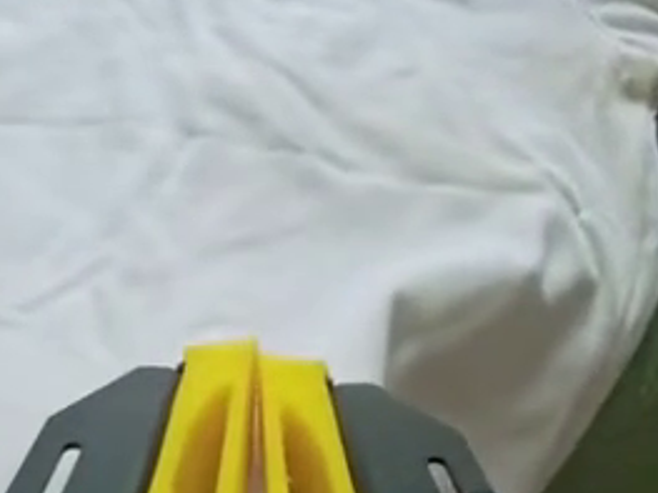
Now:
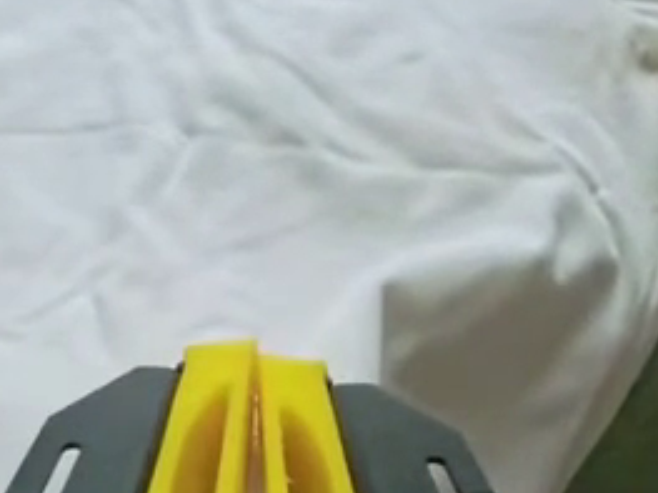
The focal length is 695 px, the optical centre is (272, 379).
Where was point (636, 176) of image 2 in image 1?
[617, 199]
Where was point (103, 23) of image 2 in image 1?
[101, 18]
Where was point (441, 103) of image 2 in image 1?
[432, 119]
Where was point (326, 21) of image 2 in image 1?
[321, 31]
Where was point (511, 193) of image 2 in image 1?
[498, 210]
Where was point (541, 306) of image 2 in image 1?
[529, 320]
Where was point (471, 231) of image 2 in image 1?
[461, 245]
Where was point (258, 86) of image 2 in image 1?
[256, 91]
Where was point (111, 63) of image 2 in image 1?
[109, 59]
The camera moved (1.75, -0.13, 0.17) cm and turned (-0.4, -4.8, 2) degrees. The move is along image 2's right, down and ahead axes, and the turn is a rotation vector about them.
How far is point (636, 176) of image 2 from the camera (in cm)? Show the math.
Same point in image 1: (617, 199)
Lens distortion: too large to triangulate
Depth by eye ≈ 26.3 cm
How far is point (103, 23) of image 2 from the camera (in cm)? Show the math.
Same point in image 1: (101, 18)
Lens distortion: too large to triangulate
Depth by eye ≈ 28.3 cm
